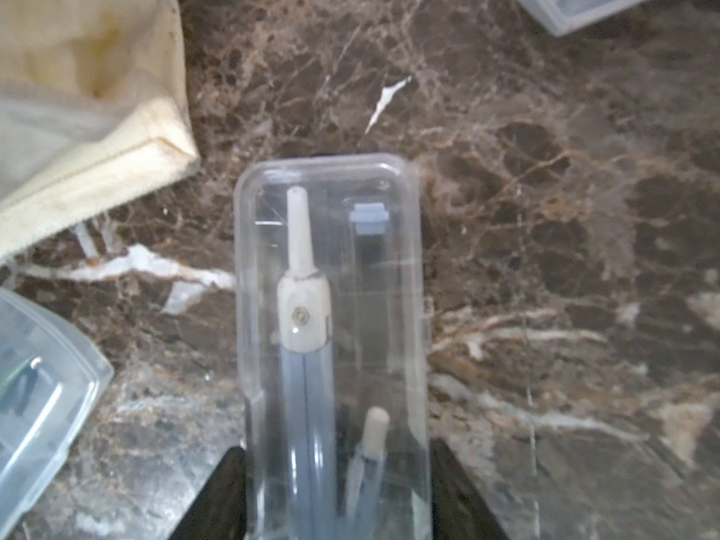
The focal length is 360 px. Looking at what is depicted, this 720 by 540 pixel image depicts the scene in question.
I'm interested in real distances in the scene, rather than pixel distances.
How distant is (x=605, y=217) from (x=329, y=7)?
0.301 feet

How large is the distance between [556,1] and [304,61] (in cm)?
6.4

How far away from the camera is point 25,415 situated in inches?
3.47

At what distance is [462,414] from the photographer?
10.1cm

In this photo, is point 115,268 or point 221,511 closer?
point 221,511

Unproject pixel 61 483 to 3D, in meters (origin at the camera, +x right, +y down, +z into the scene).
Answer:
(-0.087, 0.058, 0.102)

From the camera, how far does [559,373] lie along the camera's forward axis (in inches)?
3.92

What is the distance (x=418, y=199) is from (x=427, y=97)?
0.027 m

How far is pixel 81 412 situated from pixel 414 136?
0.366ft

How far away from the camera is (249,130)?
0.329 ft

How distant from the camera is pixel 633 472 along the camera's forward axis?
99 mm

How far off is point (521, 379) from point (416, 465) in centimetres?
3.5

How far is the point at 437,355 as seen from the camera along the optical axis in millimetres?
101

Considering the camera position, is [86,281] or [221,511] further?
[86,281]

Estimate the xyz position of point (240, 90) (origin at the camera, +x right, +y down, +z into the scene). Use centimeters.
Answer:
(-3.4, -4.8, 10.0)

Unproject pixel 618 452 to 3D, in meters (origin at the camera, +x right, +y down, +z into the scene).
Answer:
(0.066, 0.044, 0.099)

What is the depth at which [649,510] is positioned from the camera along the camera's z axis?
9.9 centimetres

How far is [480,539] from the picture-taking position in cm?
6.6

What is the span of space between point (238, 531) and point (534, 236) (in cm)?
9.8

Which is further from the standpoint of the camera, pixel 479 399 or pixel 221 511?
pixel 479 399

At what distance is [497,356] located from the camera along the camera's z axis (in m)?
0.100
